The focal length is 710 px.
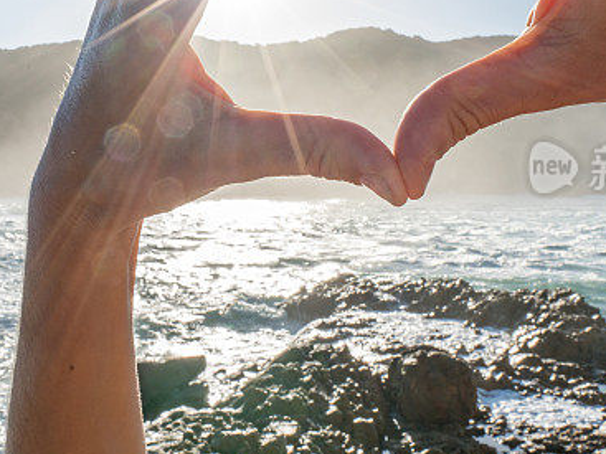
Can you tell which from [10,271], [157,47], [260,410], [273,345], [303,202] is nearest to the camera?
[157,47]

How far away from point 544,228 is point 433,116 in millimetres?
24516

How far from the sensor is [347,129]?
3.95 ft

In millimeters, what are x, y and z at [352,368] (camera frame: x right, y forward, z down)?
(308, 4817, 919)

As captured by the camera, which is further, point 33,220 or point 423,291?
point 423,291

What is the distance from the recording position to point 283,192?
5739 cm

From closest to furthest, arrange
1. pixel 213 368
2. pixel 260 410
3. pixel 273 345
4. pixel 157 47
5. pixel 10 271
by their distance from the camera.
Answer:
1. pixel 157 47
2. pixel 260 410
3. pixel 213 368
4. pixel 273 345
5. pixel 10 271

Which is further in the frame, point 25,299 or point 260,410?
point 260,410

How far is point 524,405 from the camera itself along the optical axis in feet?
16.1

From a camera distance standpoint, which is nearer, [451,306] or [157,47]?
[157,47]

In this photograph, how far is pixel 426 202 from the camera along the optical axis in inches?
1752

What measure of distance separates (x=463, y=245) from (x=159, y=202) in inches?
716

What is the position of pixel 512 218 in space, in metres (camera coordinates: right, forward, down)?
(8.26, 29.46, -0.40)

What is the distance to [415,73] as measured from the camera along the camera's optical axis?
78.4 m

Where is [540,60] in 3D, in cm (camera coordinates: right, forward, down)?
(39, 119, -28)

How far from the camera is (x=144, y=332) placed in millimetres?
8797

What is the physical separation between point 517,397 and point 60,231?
4.56 meters

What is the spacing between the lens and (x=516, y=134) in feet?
239

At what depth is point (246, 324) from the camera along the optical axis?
30.8ft

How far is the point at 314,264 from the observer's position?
1487 cm

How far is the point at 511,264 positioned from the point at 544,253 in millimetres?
2258

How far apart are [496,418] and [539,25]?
374 centimetres

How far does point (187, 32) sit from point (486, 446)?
11.6ft
